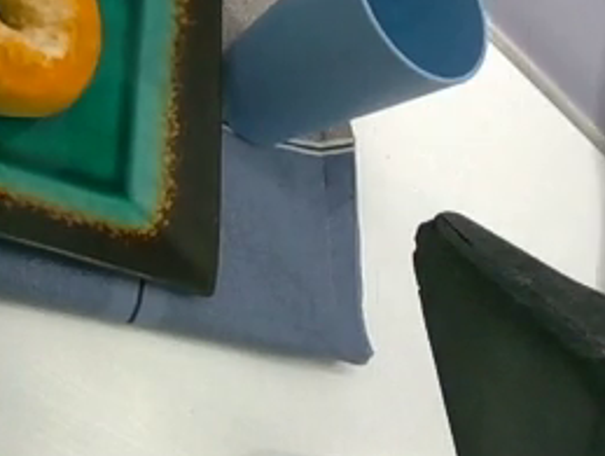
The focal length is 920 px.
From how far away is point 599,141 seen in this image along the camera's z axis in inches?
31.93

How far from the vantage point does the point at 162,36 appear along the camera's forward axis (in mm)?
446

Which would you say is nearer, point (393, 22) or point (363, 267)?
point (393, 22)

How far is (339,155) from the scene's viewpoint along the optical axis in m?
0.520

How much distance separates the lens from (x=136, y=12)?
0.441 meters

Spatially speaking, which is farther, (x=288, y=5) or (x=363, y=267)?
(x=363, y=267)

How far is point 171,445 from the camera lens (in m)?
0.411

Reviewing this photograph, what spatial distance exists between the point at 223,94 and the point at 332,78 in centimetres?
8.0

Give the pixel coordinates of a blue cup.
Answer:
(370, 31)

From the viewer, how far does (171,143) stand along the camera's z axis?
0.431 m

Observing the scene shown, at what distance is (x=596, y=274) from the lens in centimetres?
73.7

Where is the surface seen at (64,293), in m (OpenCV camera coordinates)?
(-0.099, 0.027, 0.376)

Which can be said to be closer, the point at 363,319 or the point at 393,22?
the point at 393,22

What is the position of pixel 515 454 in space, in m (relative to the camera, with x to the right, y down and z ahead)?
(0.025, 0.026, 0.114)

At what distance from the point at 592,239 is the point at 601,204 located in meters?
0.046

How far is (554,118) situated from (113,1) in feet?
1.457

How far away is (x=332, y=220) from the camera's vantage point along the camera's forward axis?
50.7 centimetres

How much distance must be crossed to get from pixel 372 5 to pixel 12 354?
0.804 ft
